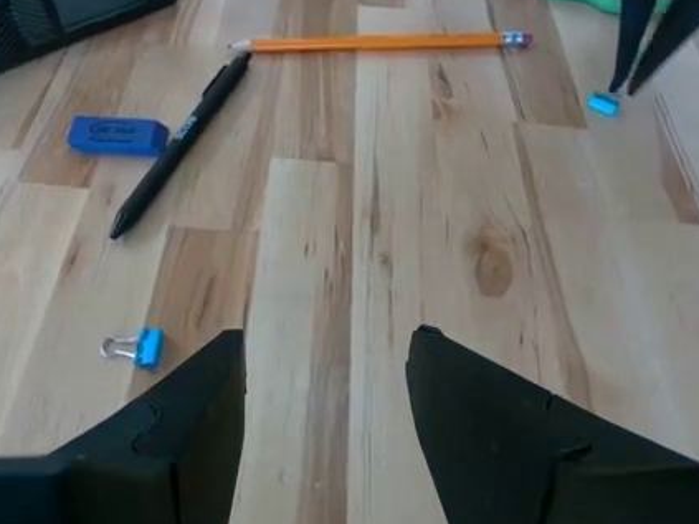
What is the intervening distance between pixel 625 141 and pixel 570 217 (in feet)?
0.228

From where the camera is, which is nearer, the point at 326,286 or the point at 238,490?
the point at 238,490

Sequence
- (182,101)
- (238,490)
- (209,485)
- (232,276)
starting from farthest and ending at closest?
(182,101), (232,276), (238,490), (209,485)

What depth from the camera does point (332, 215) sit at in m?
0.258

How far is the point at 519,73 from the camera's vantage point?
0.331 m

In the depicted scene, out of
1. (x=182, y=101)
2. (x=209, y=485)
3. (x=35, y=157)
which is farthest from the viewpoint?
(x=182, y=101)

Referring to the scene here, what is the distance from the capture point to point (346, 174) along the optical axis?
273 millimetres

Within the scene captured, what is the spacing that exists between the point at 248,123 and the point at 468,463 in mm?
239

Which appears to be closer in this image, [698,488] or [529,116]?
[698,488]

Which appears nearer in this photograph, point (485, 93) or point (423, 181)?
point (423, 181)

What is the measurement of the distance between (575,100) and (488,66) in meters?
0.053

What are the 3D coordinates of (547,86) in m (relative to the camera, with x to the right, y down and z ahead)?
(0.115, -0.103, 0.328)

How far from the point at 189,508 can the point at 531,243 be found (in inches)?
9.03

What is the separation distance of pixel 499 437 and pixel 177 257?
190mm

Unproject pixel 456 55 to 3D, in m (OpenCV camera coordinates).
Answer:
(0.064, -0.126, 0.335)

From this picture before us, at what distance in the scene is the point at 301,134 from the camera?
284 mm

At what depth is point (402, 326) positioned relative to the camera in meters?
0.231

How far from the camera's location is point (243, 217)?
25.1cm

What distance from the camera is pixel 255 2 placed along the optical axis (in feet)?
1.126

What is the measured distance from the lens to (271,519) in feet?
0.603

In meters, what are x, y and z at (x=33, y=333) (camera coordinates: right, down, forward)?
(-0.130, 0.029, 0.206)

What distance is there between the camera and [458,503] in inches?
3.40

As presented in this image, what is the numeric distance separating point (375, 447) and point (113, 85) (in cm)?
23.7
